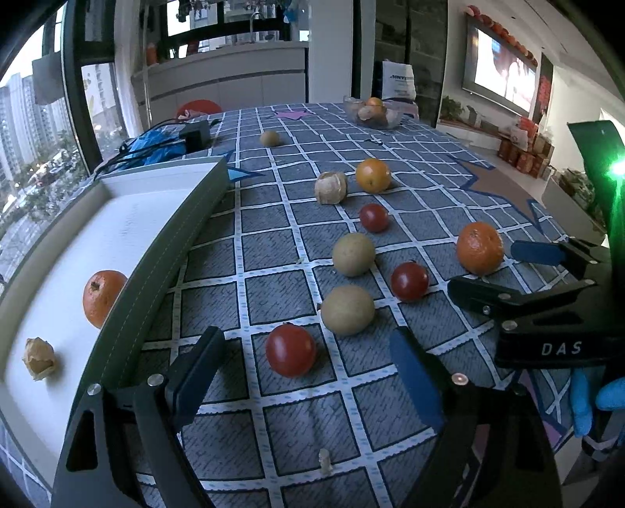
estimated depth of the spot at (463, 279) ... 12.4 centimeters
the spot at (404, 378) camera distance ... 8.8 centimeters
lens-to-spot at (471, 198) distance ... 22.7 centimeters
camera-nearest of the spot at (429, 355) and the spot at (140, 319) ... The spot at (429, 355)
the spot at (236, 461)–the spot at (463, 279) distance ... 15.5 centimeters
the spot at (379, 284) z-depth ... 14.4 centimeters
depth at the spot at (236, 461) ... 7.5 centimeters
